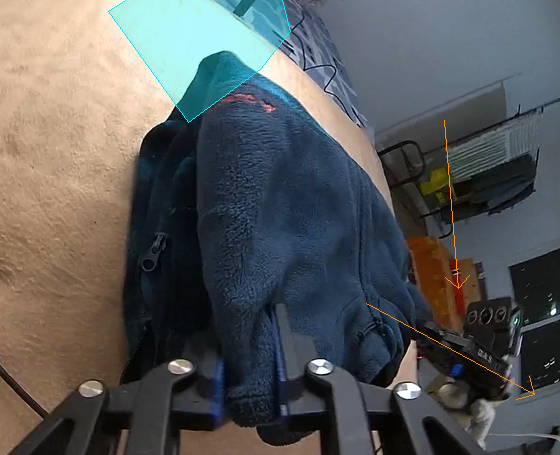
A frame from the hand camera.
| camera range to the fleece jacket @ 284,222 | 12 cm |
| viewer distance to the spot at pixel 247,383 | 8 cm |
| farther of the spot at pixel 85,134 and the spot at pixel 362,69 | the spot at pixel 362,69 |
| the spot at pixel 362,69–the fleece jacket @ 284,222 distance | 216 cm |
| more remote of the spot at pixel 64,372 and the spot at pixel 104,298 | the spot at pixel 104,298 |
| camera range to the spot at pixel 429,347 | 23 cm |
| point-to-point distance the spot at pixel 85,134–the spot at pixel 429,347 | 34 cm |
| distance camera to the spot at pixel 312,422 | 6 cm |
